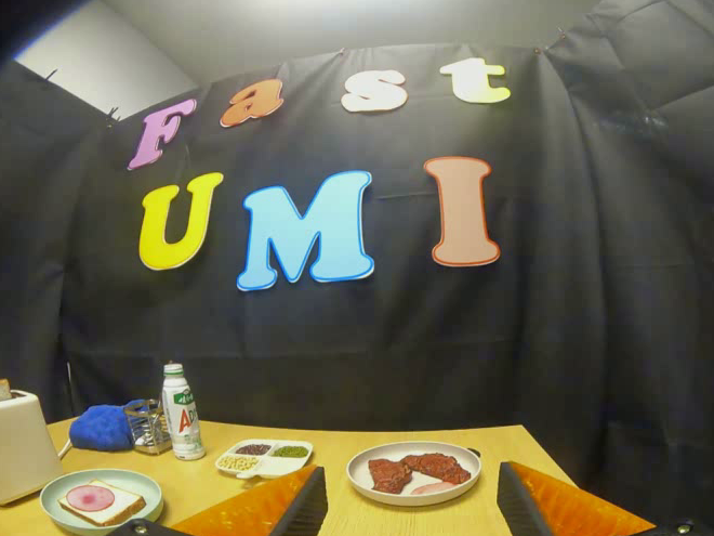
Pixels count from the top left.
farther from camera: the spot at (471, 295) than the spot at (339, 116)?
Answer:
No.
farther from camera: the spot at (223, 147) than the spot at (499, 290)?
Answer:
Yes.
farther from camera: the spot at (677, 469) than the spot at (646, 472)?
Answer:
No.
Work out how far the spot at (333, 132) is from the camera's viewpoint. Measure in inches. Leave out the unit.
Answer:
30.2
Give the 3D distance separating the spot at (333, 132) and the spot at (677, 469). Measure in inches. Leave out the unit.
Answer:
41.7
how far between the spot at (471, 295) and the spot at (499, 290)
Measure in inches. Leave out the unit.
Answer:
2.1
